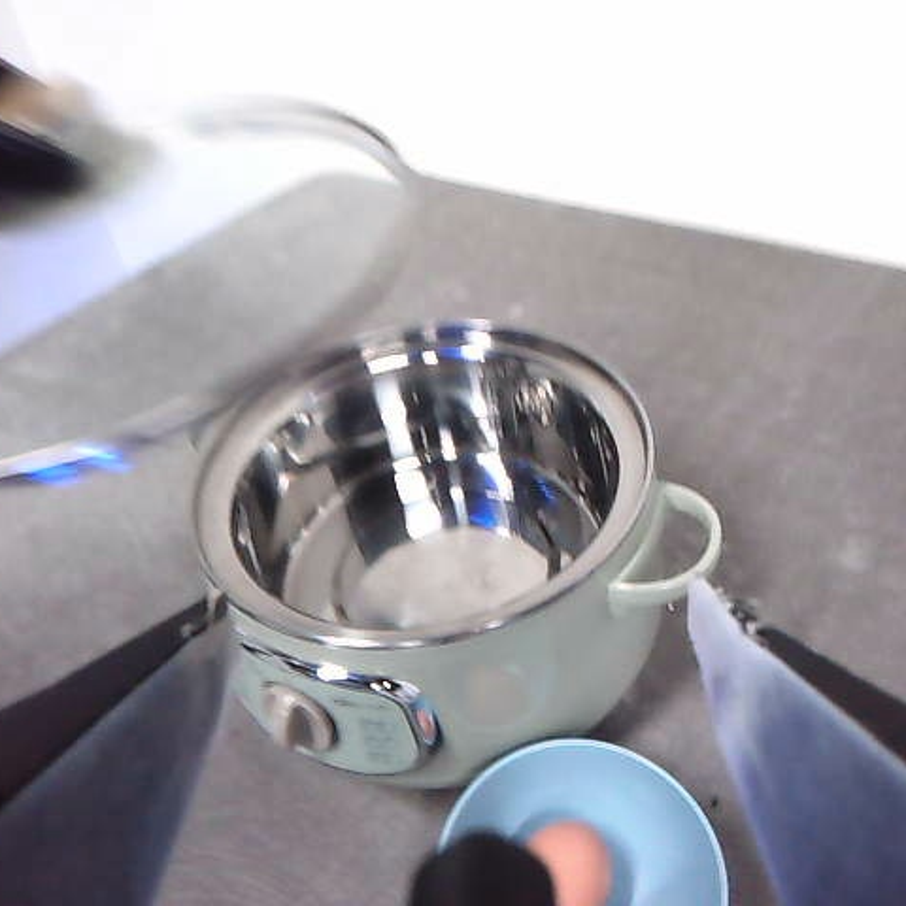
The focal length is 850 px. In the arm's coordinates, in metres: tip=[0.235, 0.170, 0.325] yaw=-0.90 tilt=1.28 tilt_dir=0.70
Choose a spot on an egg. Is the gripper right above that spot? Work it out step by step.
Egg: at (570, 859)
Spot straight below the gripper: below the picture
Offset right in the picture ≈ 0.024 m
Offset up in the picture ≈ 0.097 m
Picture right, in the arm's axes = (cos(yaw), sin(yaw)) = (cos(-0.90), sin(-0.90)) = (0.622, -0.783)
Picture up, in the arm's axes = (-sin(yaw), cos(yaw)) = (0.783, 0.622)
Move = offset right * picture right + offset up * picture up = 0.024 * (0.622, -0.783) + 0.097 * (0.783, 0.622) = (0.091, 0.042) m
New position = tip + move = (0.235, 0.170) + (0.091, 0.042) = (0.326, 0.212) m
Length of the move = sqrt(0.091^2 + 0.042^2) = 0.100 m
Lined up (within 0.02 m)? 0.100 >= 0.02, so no
